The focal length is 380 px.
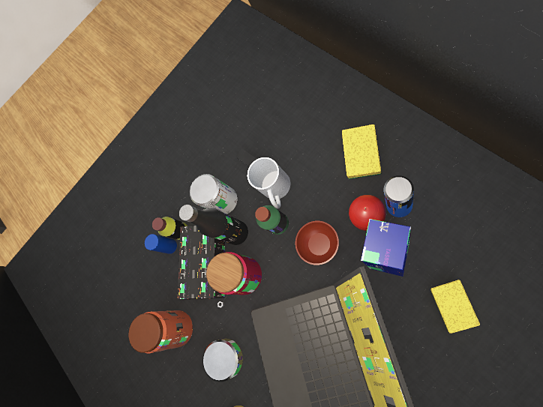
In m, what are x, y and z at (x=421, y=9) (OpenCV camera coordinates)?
(0.251, -0.325, 0.622)

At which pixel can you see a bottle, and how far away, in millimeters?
(215,224), 764 millimeters

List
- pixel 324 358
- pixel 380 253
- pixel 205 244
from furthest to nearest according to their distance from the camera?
pixel 205 244
pixel 324 358
pixel 380 253

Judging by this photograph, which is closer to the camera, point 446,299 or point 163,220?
point 446,299

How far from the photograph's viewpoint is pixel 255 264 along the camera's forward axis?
0.843 meters

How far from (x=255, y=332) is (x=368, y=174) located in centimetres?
42.9

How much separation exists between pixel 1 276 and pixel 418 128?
3.954 feet

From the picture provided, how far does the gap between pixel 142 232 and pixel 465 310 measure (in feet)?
2.553

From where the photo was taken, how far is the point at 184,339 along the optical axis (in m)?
0.863

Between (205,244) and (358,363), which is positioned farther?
(205,244)

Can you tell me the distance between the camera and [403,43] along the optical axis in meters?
0.744

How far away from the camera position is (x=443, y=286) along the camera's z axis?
71.9cm

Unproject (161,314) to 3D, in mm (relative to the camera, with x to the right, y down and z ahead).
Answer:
(-235, 238, 811)

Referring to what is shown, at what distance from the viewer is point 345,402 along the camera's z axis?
738 millimetres

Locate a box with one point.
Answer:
(386,246)

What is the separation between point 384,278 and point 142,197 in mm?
663

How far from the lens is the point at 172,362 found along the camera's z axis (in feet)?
2.919

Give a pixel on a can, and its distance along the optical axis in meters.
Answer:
[213,193], 0.834 meters

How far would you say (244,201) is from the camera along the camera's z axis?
0.928m

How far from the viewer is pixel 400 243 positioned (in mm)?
605
